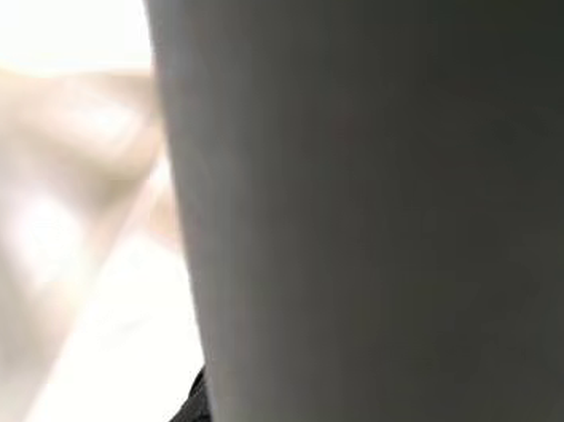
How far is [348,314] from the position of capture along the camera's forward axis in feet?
0.159

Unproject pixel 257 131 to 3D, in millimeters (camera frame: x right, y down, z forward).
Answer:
(-2, -6, 47)

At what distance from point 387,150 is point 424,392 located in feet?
0.063

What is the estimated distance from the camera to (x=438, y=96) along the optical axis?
0.041m

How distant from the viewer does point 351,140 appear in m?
0.044

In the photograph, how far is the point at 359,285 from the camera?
4.7 centimetres

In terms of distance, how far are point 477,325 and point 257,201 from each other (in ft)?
0.062

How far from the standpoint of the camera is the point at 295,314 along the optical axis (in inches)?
2.01

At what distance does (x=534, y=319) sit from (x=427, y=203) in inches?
0.46

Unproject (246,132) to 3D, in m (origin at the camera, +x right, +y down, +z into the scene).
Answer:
(-0.002, -0.006, 0.048)

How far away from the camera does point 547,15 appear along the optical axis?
39 millimetres

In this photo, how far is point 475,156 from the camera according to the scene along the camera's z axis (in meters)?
0.042

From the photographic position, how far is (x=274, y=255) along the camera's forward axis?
50mm

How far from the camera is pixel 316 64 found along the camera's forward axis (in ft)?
0.143

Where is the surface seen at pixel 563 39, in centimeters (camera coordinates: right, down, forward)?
(1.8, -1.1, 3.9)
